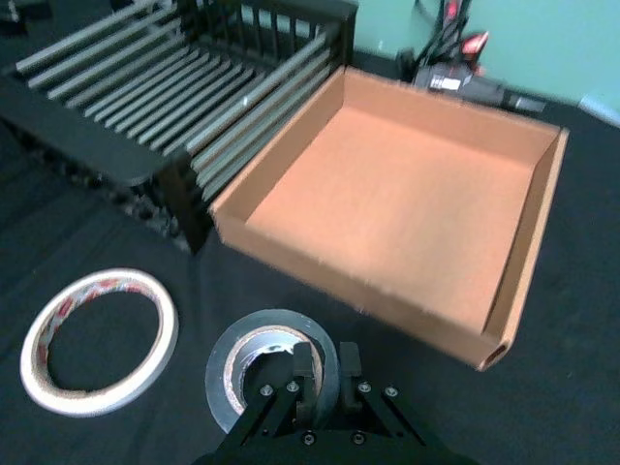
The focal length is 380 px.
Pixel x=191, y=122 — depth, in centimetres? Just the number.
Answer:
36.6
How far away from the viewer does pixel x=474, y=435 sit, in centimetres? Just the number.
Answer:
20.7
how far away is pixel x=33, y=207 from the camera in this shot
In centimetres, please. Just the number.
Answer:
32.0
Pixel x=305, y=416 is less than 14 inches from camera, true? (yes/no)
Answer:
yes
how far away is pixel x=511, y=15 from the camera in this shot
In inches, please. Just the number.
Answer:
14.0
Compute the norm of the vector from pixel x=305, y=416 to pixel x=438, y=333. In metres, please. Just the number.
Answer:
0.108
